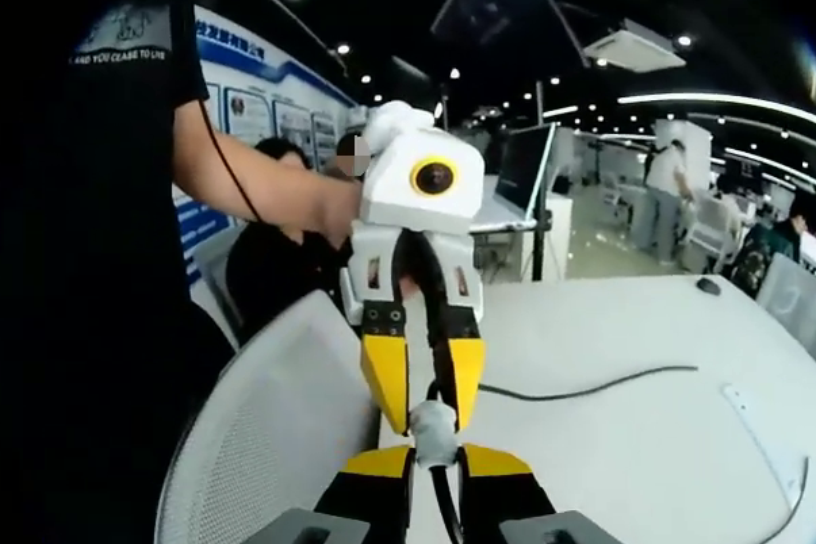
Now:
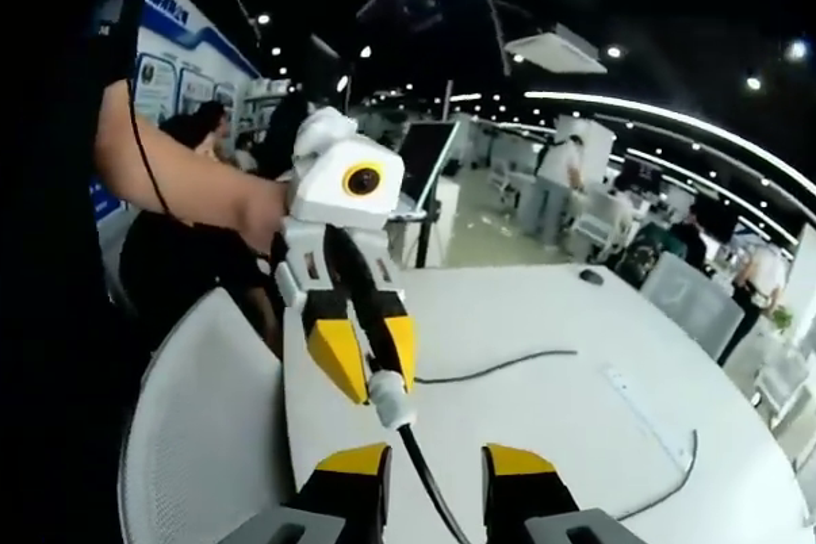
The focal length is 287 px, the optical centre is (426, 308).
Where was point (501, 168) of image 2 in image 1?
[611, 181]
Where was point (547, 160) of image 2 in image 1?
[653, 169]
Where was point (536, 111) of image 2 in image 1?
[633, 118]
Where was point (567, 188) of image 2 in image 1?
[677, 197]
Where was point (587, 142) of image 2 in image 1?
[687, 146]
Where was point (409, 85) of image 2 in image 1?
[505, 104]
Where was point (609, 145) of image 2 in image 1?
[708, 146]
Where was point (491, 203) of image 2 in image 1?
[606, 219]
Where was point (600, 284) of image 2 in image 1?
[717, 295]
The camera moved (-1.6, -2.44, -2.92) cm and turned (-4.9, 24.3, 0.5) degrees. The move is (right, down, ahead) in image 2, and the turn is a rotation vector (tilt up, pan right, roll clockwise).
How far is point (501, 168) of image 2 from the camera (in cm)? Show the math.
Same point in image 1: (611, 181)
Lens distortion: too large to triangulate
Depth by eye ≈ 459.0 cm
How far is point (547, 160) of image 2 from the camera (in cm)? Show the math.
Same point in image 1: (653, 169)
Lens distortion: too large to triangulate
Depth by eye ≈ 289.5 cm
